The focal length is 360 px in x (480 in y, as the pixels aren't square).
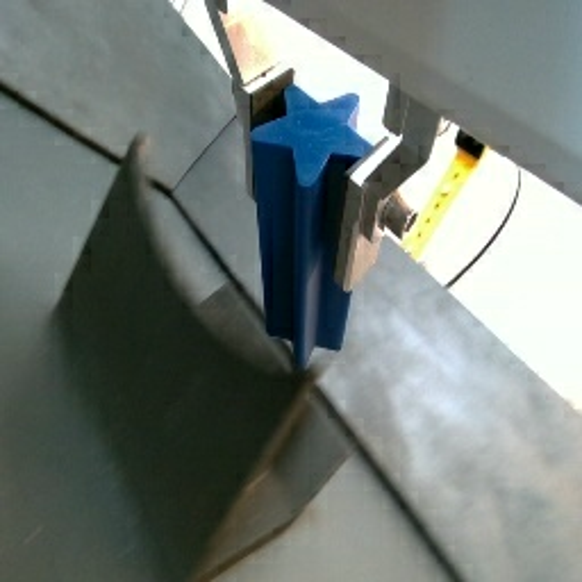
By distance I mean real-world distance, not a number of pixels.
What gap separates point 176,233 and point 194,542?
323mm

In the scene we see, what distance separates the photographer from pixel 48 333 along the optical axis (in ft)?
0.517

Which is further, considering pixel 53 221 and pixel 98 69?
pixel 98 69

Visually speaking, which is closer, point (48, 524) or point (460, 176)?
point (48, 524)

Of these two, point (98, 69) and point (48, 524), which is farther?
point (98, 69)

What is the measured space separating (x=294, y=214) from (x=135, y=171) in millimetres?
78

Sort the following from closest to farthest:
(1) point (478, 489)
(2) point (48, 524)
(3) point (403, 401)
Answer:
(2) point (48, 524) → (1) point (478, 489) → (3) point (403, 401)

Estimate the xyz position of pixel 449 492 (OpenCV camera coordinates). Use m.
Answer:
(0.138, 0.125, 0.295)

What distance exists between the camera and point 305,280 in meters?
0.128

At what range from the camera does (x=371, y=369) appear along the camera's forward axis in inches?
13.89

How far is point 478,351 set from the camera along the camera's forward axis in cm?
37.5

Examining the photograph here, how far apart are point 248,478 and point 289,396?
23mm

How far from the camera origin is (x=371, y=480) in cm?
29.4

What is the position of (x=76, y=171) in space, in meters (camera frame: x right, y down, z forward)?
(-0.187, -0.082, 0.317)

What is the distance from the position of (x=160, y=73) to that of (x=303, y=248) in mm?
448

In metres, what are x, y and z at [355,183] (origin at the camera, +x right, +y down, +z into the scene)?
(0.021, -0.024, 0.104)

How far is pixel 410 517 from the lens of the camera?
0.940 feet

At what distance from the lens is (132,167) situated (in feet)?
0.517

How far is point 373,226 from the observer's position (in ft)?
0.352

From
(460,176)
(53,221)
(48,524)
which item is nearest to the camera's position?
(48,524)

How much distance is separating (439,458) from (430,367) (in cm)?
7.3

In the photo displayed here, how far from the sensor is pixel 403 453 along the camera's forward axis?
0.311m
